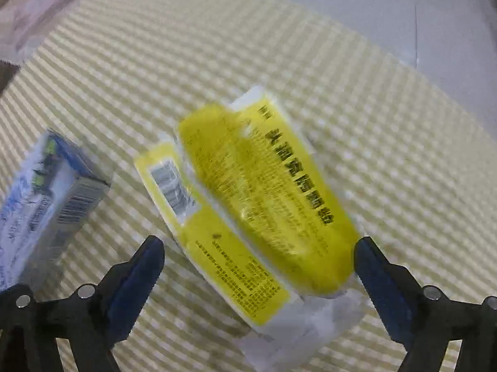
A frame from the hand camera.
Question: To grasp the yellow packet @ (245, 151), what opening width is needed?
Answer: The real width of the yellow packet @ (245, 151) is roughly 1.6 in.

Question: Give me the range from the camera to the yellow packet @ (245, 151).
Answer: The yellow packet @ (245, 151) lies at roughly 4.3 in from the camera.

Question: Depth reading at the box @ (57, 186)?
Answer: Relative to the camera, the box @ (57, 186) sits at a depth of 3.8 in.

